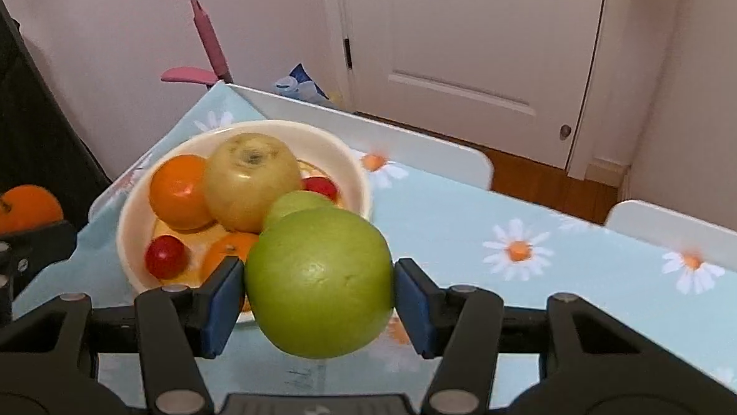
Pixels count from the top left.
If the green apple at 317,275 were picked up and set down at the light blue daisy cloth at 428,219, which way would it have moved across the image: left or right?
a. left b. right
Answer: b.
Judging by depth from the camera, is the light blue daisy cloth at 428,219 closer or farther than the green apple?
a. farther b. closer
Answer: a.
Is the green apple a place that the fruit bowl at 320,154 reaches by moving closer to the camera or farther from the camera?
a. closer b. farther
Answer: a.
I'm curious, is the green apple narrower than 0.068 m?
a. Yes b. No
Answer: a.
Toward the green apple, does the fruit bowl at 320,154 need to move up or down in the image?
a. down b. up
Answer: a.
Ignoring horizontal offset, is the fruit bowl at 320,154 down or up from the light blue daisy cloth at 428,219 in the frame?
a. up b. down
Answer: a.
